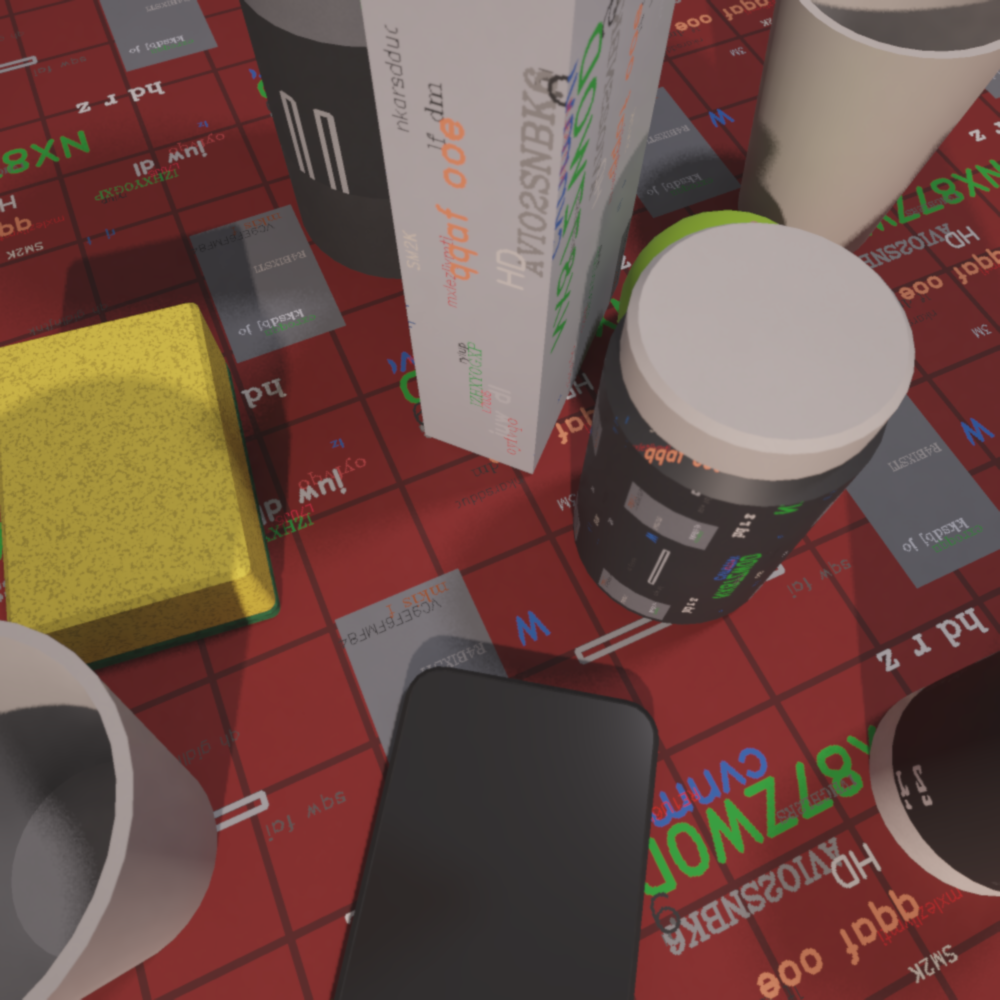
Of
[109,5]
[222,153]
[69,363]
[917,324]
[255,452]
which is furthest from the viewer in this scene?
[109,5]

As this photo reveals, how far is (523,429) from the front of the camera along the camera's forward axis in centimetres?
25.2

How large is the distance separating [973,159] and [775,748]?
0.267m

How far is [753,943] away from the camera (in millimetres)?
216

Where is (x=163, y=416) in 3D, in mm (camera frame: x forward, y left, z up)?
(241, 99, 25)

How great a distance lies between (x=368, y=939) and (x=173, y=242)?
259 mm

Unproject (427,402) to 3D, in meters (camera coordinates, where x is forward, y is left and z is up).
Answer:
(0.262, 0.023, 0.031)

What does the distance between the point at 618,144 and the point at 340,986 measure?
0.224m

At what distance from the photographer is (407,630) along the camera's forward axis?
25.2 cm

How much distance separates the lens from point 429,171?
174 mm

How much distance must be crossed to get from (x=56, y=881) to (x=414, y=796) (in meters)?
0.097

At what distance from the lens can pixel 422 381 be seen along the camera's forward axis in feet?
0.826

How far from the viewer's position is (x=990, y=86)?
0.362 m

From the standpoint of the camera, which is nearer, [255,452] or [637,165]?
[637,165]

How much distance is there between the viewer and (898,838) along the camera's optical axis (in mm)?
225

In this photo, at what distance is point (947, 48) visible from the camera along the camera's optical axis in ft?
0.910

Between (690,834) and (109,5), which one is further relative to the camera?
(109,5)

